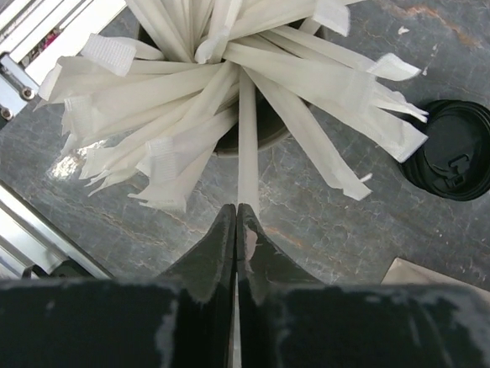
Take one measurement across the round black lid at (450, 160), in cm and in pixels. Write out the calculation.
True size: about 9.2 cm
Endpoints: (446, 197), (459, 99)
Size in the image = sqrt((459 - 446)^2 + (197 - 99)^2) = 99 px
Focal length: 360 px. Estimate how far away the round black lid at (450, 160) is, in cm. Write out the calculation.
Depth = focal length * true size / size in the image = 360 * 9.2 / 99 = 33.5 cm
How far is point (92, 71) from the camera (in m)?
0.129
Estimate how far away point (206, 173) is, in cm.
36.3
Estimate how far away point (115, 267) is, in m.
0.378
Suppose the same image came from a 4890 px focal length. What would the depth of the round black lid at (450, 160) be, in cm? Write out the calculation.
Depth = focal length * true size / size in the image = 4890 * 9.2 / 99 = 454.4 cm
